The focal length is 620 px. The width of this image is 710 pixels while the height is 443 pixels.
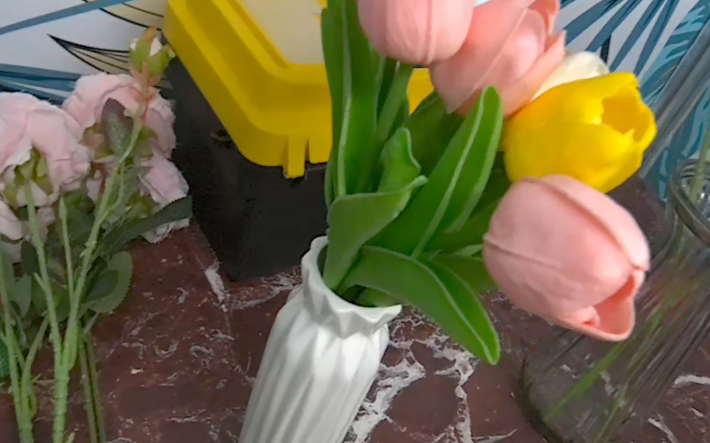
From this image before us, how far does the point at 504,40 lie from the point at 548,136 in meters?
0.029

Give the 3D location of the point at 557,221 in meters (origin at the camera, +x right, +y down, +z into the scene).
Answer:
(0.052, 0.001, 0.158)

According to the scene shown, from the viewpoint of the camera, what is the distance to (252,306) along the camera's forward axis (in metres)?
0.505

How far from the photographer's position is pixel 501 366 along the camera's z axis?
1.779 feet

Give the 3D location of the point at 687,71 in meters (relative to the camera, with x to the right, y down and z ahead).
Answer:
(0.463, -0.191, 0.882)

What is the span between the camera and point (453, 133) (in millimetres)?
206

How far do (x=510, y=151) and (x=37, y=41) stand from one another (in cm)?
48.5

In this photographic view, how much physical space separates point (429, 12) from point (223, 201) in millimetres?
337

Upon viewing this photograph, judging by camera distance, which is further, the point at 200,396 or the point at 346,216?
the point at 200,396

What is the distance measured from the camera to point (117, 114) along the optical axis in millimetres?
455

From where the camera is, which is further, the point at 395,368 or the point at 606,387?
the point at 395,368

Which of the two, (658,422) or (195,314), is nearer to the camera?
(195,314)

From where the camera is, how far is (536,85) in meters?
0.190

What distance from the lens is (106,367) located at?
1.392 feet

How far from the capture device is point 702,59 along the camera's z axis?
864 millimetres

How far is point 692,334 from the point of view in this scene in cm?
42.3

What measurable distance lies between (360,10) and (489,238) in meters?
0.073

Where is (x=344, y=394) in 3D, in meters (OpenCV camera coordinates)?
(-0.005, 0.084, 0.310)

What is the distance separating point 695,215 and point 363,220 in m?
0.259

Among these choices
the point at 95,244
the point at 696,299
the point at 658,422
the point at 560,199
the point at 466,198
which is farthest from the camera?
the point at 658,422

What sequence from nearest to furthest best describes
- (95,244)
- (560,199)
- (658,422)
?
(560,199), (95,244), (658,422)

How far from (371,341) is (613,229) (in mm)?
168

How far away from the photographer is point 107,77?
45.8cm
